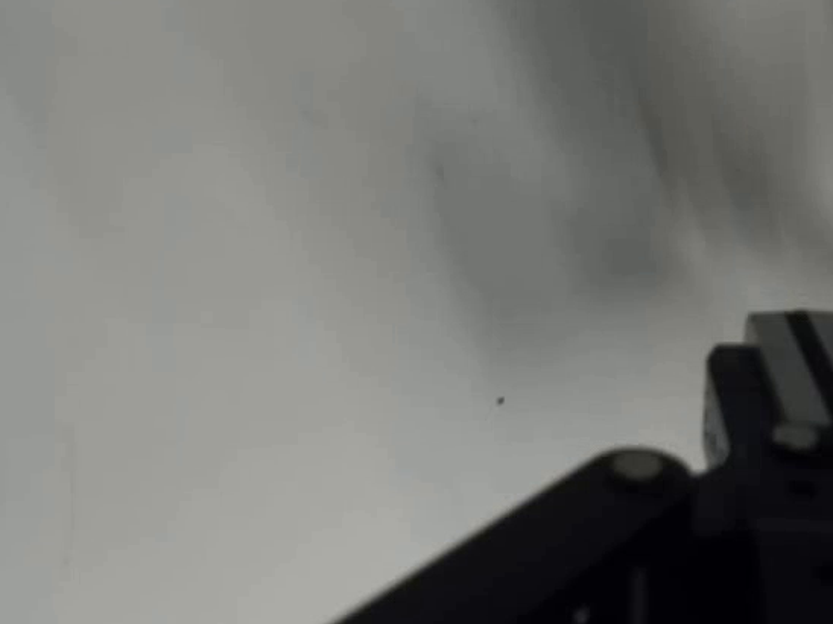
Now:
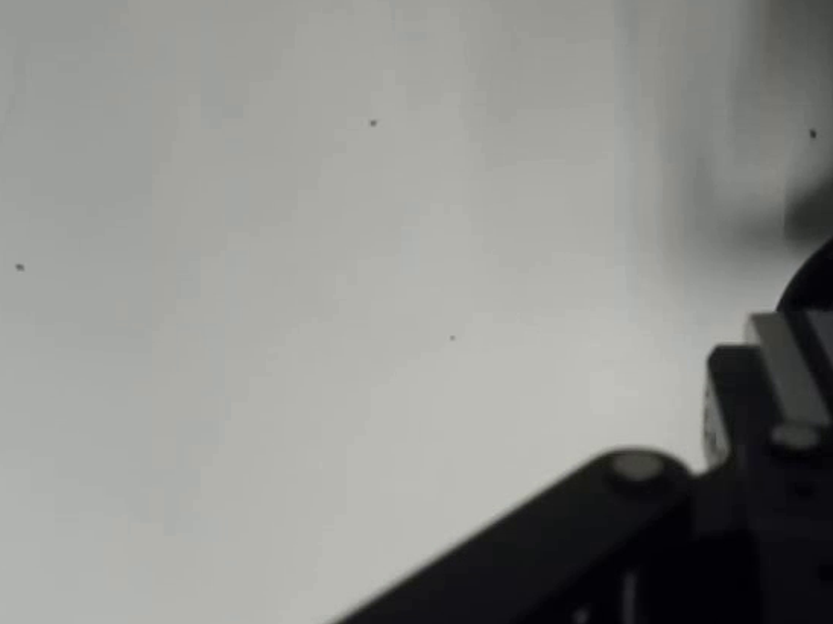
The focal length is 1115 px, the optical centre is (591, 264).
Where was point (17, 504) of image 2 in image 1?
out of view
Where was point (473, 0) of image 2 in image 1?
[581, 234]
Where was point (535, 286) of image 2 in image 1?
hidden
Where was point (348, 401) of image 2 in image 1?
out of view
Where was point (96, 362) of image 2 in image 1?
out of view
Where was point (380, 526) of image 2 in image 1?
out of view
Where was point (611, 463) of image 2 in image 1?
on the gripper
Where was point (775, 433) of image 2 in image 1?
on the gripper
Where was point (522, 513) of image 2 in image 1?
on the gripper
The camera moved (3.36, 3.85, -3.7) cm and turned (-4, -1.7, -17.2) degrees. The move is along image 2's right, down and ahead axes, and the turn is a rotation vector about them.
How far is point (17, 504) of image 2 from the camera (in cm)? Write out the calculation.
Match in image 1: out of view, so can't triangulate
Estimated depth ~ 30.5 cm
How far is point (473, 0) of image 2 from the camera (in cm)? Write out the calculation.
Match in image 1: (581, 234)
Lens distortion: small
Without the rotation = (581, 234) rotated by (4, 1.7, 17.2) degrees = (635, 160)
Disparity in x = 635 - 473 = 162 px
Pixels from centre = 635 - 591 = 44 px
Depth = (focal length * move right - pixels from centre * move ahead) / disparity = (1115 * 3.36 - 44 * (-3.7)) / 162 = (3746.4 - (-162.8)) / 162 = 3909.2 / 162 = 24.1 cm
